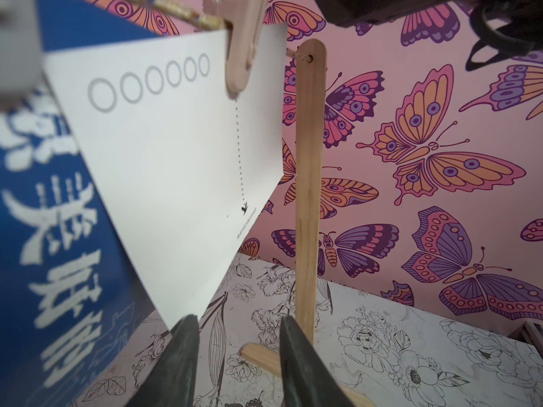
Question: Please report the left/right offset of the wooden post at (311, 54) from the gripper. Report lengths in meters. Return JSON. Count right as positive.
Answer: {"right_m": 0.06}

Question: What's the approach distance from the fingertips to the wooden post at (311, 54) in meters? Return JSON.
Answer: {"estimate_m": 0.18}

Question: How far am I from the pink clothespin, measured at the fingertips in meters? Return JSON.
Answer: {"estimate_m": 0.11}

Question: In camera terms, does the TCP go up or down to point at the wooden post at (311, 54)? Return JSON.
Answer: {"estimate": "up"}

